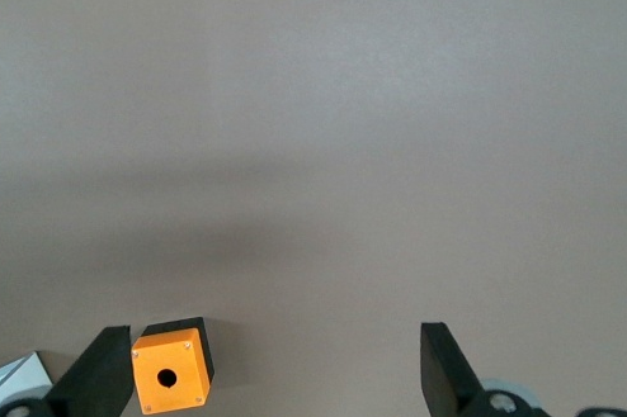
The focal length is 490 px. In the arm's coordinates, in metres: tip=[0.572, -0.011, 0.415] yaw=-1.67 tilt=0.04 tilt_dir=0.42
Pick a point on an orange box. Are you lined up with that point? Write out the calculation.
Orange box: pixel (171, 360)
Going straight down, the gripper lands at: (303, 172)
Error right in the picture ≈ -0.148 m
Error up in the picture ≈ -0.201 m
Picture right, in the arm's axes = (cos(yaw), sin(yaw)) = (cos(-1.67), sin(-1.67)) = (-0.099, -0.995)
Picture up, in the arm's axes = (-sin(yaw), cos(yaw)) = (0.995, -0.099)
Move = error right * picture right + error up * picture up = -0.148 * (-0.099, -0.995) + (-0.201) * (0.995, -0.099) = (-0.185, 0.167) m
Target = tip + move = (0.572, -0.011) + (-0.185, 0.167) = (0.387, 0.156) m
Length of the move = sqrt((-0.185)^2 + 0.167^2) = 0.249 m
Lined up (within 0.02 m)? 0.249 >= 0.02, so no
